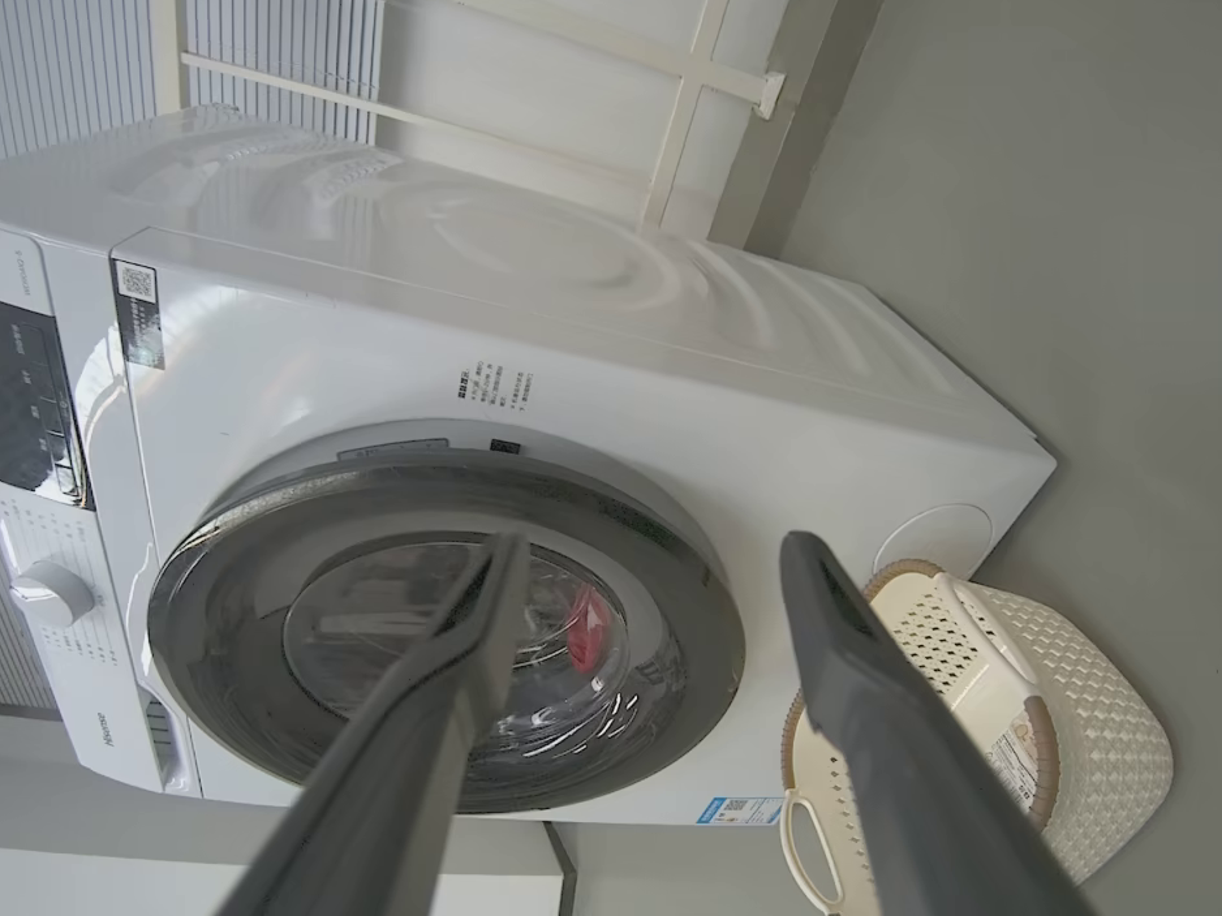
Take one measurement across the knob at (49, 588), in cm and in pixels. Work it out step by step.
Physical size ≈ 5.4 cm
Opposite edges: (31, 566), (75, 621)
Apparent size = √((75 − 31)² + (621 − 566)²) = 70 px
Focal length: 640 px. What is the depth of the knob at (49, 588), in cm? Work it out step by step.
Depth = focal length × physical size / apparent size = 640 × 5.4 / 70 = 49.4 cm
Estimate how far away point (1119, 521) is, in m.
0.497
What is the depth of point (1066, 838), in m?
0.372
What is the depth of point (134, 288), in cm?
38.2
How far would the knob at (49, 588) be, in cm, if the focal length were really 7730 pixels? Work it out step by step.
Depth = focal length × physical size / apparent size = 7730 × 5.4 / 70 = 596.3 cm
